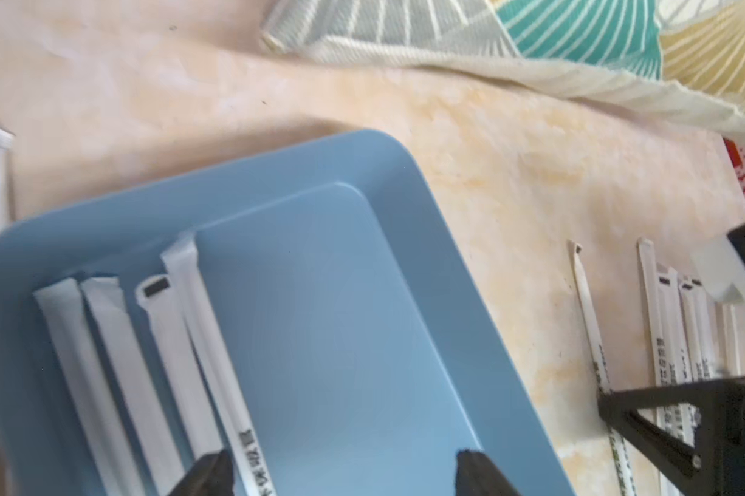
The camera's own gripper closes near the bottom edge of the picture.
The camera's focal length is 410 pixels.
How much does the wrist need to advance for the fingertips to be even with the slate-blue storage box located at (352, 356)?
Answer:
The slate-blue storage box located at (352, 356) is 9.7 centimeters ahead.
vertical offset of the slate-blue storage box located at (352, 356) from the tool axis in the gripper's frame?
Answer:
In the gripper's frame, the vertical correction needed to align with the slate-blue storage box located at (352, 356) is 5.1 centimeters down.
